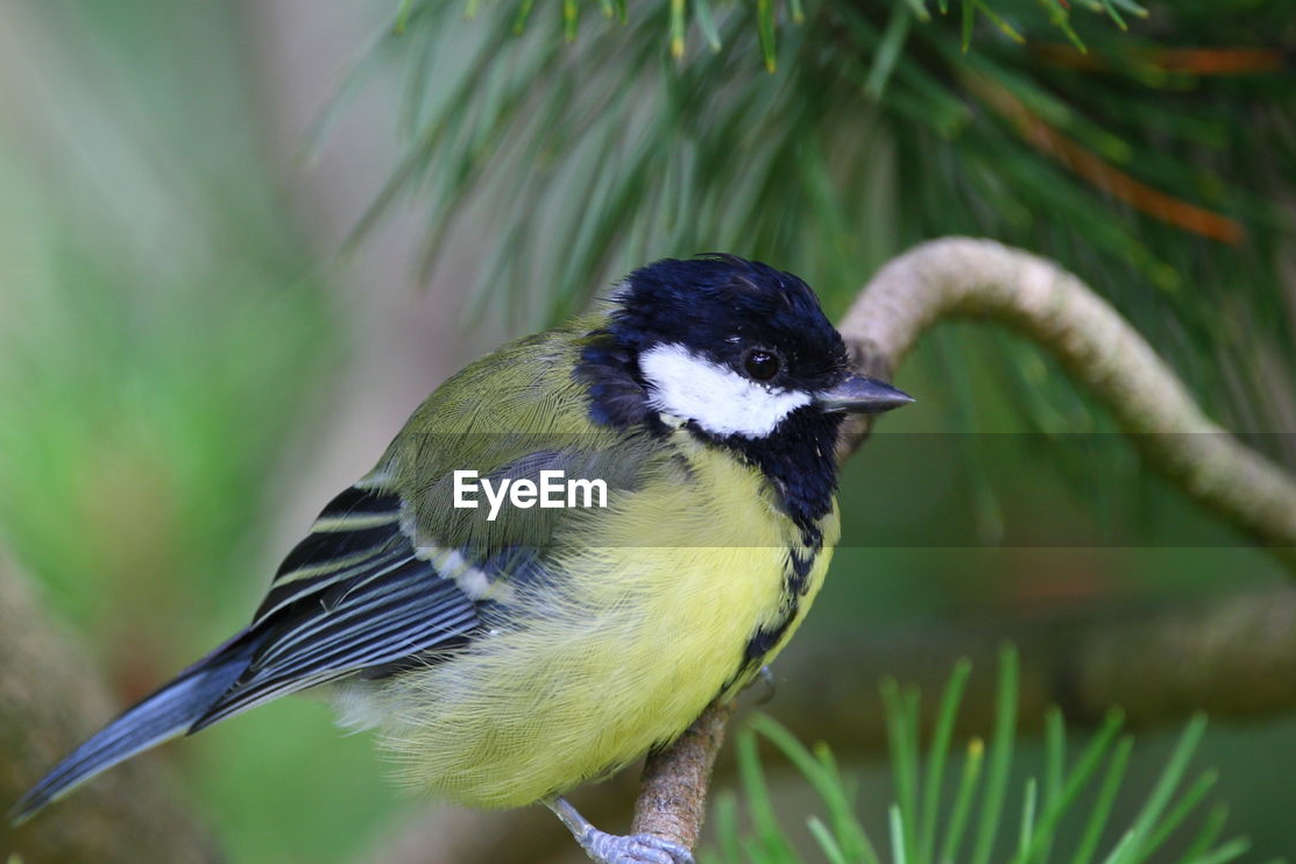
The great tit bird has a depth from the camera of 28 cm.
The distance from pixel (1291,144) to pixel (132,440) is 17 cm.
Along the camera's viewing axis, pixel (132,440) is 32 cm out.
